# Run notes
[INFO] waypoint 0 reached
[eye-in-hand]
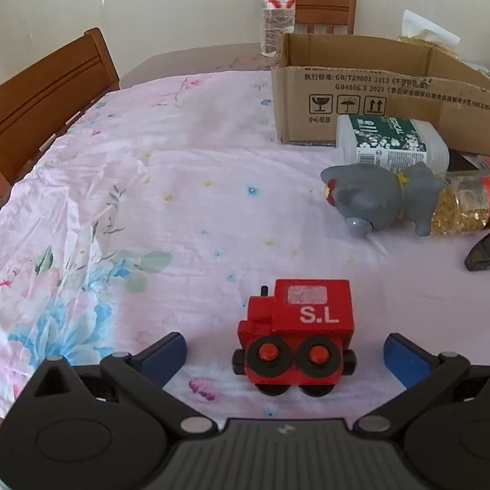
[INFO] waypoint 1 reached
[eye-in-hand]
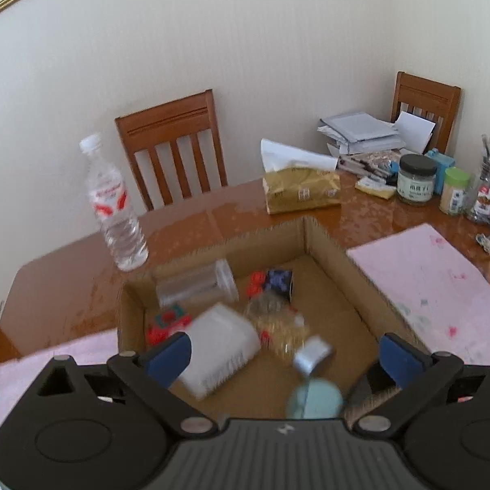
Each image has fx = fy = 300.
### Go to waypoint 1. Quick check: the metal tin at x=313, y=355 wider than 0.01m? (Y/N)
Y.

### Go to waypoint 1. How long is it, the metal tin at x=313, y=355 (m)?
It's about 0.034m long.

